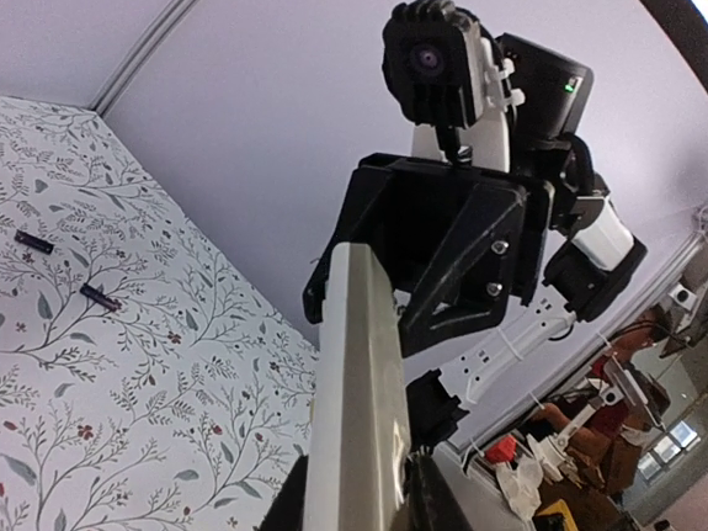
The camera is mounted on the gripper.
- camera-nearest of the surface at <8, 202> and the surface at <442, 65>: The surface at <442, 65>.
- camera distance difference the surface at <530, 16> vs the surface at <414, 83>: 18.1 inches.
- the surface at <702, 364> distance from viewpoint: 131.0 inches.
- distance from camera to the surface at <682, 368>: 132.4 inches.
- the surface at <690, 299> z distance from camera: 25.9 inches.
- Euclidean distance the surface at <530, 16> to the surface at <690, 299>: 25.0 inches.
